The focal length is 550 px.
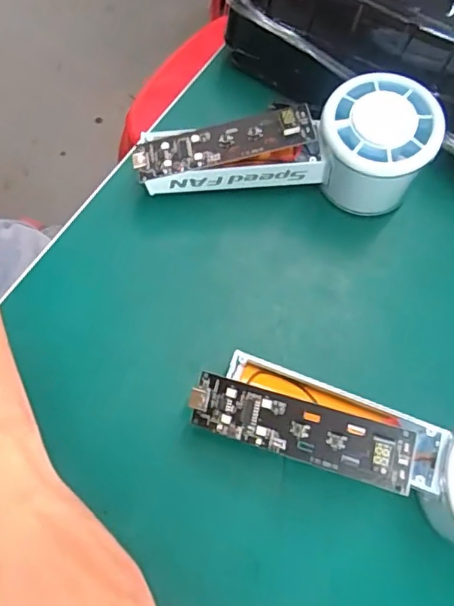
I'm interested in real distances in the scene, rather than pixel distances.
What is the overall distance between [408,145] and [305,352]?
11.7 centimetres

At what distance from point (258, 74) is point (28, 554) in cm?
27.0

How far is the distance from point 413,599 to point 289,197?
19.7 cm

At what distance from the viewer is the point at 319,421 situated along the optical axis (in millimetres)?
235

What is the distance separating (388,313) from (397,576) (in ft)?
0.395

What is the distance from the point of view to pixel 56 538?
0.736ft

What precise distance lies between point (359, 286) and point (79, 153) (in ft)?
3.177

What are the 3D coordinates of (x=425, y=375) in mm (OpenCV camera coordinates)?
(103, 34, 298)

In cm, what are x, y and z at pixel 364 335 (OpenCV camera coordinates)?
(7.3, 1.4, 29.9)

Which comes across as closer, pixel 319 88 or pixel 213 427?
pixel 213 427

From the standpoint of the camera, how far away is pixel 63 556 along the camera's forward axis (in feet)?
0.726

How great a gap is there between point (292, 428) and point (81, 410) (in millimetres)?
109

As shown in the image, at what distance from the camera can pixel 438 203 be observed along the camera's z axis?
1.013 ft

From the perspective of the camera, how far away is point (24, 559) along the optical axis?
21.5 cm

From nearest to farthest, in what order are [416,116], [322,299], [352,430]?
[352,430] → [416,116] → [322,299]

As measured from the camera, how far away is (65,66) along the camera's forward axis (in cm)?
125.0

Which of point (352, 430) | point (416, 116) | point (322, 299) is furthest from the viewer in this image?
point (322, 299)

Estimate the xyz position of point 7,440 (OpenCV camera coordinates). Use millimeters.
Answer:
(-89, 53, 235)

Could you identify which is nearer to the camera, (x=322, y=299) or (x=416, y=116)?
(x=416, y=116)

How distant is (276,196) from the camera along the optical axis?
29.8cm

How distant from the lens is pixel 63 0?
140.2 centimetres

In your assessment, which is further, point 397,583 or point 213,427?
point 397,583

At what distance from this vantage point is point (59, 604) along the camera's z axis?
0.210 meters
